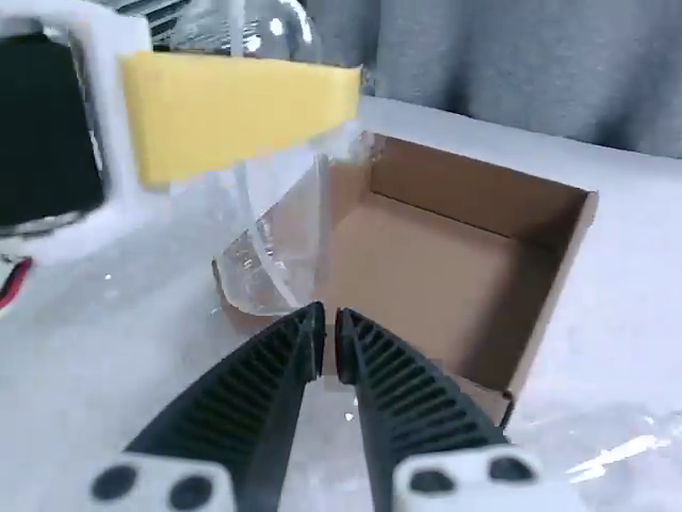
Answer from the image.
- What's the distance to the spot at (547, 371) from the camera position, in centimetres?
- 24.3 cm
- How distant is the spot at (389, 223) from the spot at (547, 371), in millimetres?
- 136 mm
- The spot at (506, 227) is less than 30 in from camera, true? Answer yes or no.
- Yes
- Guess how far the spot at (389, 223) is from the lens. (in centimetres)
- 32.5 cm
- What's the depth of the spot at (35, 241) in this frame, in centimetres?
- 9.1 cm
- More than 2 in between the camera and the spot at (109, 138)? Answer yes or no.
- Yes
